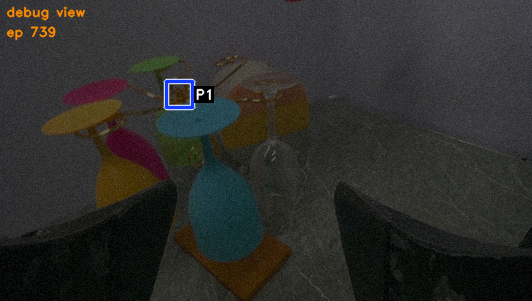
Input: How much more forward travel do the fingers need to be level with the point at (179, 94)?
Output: 191 mm.
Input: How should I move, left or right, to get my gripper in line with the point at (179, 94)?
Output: Left.
